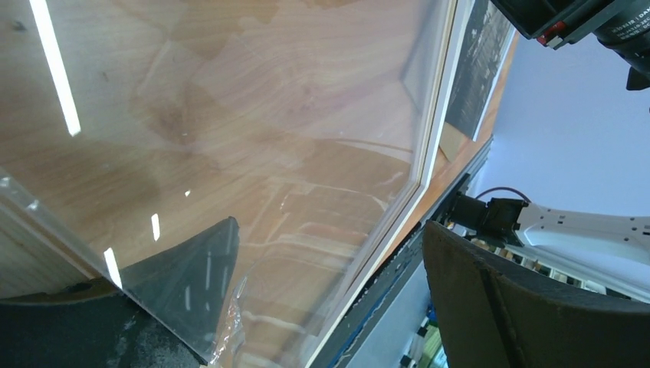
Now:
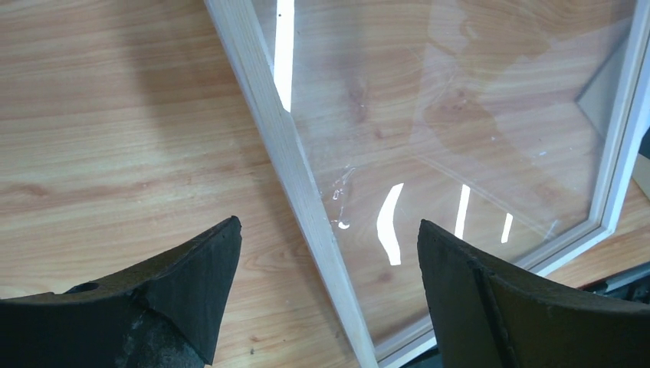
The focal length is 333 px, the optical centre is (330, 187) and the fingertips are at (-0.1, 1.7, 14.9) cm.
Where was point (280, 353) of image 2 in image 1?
out of view
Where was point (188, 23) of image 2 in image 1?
out of view
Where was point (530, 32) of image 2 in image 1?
[365, 10]
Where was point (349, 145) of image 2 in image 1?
[177, 195]
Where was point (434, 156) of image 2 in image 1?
[285, 173]
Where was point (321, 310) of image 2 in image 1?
out of view
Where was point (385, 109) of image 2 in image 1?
[221, 130]
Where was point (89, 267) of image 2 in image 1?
out of view
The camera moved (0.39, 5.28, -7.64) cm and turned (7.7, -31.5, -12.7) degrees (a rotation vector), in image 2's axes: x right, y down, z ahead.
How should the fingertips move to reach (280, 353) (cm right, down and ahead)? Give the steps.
In image 1: out of view, so can't triangulate
Depth by eye ~ 31.1 cm
Right of the camera ~ -4.8 cm
Down from the camera ~ 15.6 cm
Offset = (right, down, depth) - fingertips = (-4.8, 15.6, 31.1) - (-0.1, 1.7, 14.9) = (-4.7, 13.9, 16.2) cm
Between the fingers? no
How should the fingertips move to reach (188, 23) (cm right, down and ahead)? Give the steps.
In image 1: out of view, so can't triangulate
Depth by eye ~ 19.0 cm
Right of the camera ~ -8.2 cm
Down from the camera ~ -9.5 cm
Offset = (right, down, depth) - fingertips = (-8.2, -9.5, 19.0) - (-0.1, 1.7, 14.9) = (-8.1, -11.2, 4.1) cm
Between the fingers? no
